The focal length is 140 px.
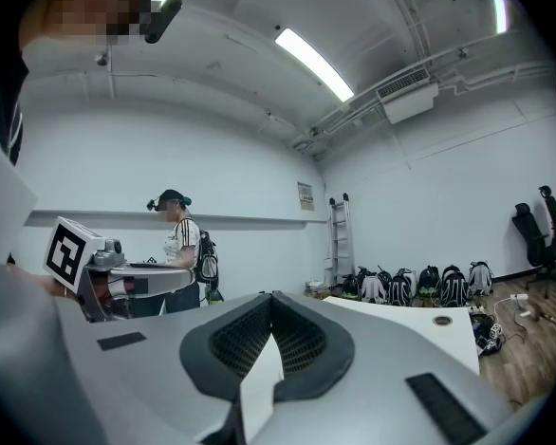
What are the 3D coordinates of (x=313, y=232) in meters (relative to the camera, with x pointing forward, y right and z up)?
(2.774, 0.700, -0.206)

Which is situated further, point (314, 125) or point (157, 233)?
point (314, 125)

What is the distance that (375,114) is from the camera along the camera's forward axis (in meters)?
2.103

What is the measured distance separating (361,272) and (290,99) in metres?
3.191

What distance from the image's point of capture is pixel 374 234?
91.61 inches

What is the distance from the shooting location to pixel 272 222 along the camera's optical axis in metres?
2.269

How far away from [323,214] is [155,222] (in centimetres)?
287.6

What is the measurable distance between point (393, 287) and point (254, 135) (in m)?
3.170

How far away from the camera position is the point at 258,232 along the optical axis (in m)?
2.074

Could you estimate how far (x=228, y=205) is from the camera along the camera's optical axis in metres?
1.728

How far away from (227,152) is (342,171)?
2331 millimetres

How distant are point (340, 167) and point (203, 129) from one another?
2.695 meters

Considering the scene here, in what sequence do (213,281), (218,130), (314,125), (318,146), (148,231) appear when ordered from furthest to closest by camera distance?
(318,146) → (314,125) → (218,130) → (148,231) → (213,281)

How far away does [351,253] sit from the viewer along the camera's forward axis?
101.32 inches

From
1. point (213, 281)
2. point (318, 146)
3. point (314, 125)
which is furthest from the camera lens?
point (318, 146)

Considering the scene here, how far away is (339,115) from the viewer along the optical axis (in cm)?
216.1

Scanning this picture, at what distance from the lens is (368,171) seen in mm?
2405

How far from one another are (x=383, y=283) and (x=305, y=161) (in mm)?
2722

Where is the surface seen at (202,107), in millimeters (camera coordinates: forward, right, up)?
(1617, -1105, 1712)

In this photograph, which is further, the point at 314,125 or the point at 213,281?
the point at 314,125

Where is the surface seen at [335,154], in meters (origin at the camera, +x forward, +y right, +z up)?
(2.951, 1.311, 1.541)

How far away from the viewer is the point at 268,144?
7.785ft

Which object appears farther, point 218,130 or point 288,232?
point 288,232
